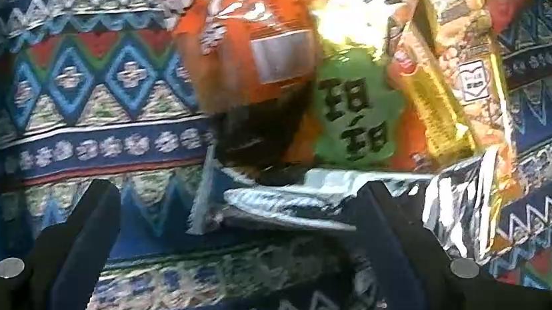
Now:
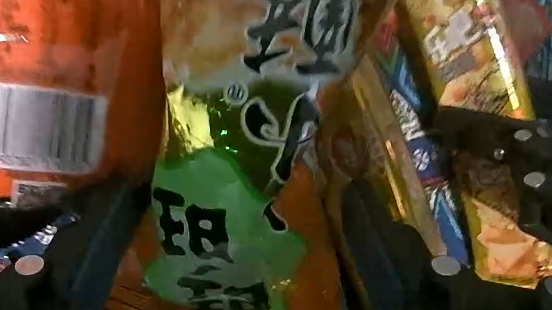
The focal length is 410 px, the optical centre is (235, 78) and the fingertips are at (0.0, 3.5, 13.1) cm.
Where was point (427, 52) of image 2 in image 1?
[430, 2]
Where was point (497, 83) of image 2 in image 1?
[482, 24]
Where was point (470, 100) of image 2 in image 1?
[460, 37]
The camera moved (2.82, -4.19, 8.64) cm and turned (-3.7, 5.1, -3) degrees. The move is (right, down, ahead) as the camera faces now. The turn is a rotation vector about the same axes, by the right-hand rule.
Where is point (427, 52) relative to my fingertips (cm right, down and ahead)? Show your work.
Match in image 1: (430, 2)
Lens distortion: too large to triangulate
Estimated depth ~ 15.7 cm
Right of the camera ~ 7.9 cm
Down from the camera ~ -1.1 cm
From the fingertips = (right, down, depth) - fingertips = (7.9, -1.1, 15.7) - (0.0, 3.5, 13.1) = (7.9, -4.6, 2.6) cm
If I closed now, would that point be between the fingertips? no
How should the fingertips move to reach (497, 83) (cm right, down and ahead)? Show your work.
Match in image 1: (482, 24)
Lens distortion: too large to triangulate
Estimated depth ~ 13.6 cm
Right of the camera ~ 10.2 cm
Down from the camera ~ 0.2 cm
From the fingertips = (right, down, depth) - fingertips = (10.2, 0.2, 13.6) - (0.0, 3.5, 13.1) = (10.2, -3.3, 0.5) cm
If I closed now, would that point be between the fingertips? no
